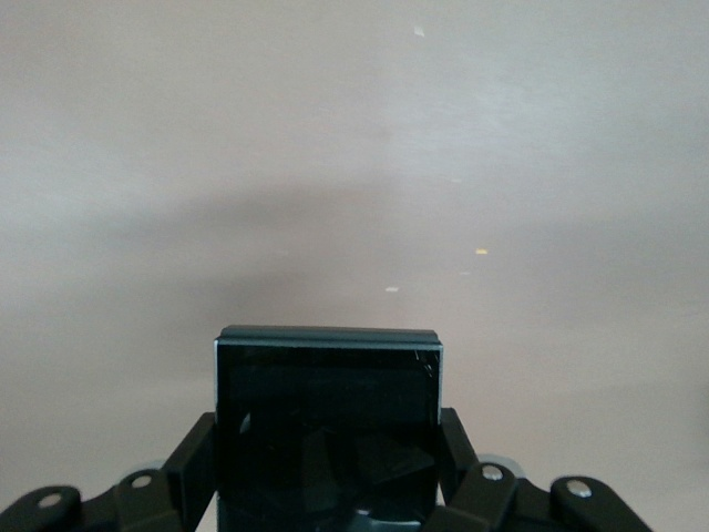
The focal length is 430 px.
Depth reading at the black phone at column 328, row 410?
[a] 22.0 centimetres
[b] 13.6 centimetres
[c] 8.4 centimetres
b
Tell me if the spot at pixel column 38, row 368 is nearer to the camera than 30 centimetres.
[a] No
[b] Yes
a
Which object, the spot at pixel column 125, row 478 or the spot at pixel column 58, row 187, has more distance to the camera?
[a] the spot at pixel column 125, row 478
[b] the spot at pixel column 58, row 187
b
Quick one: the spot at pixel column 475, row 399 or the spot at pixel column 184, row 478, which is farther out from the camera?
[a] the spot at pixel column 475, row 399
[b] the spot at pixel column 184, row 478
a
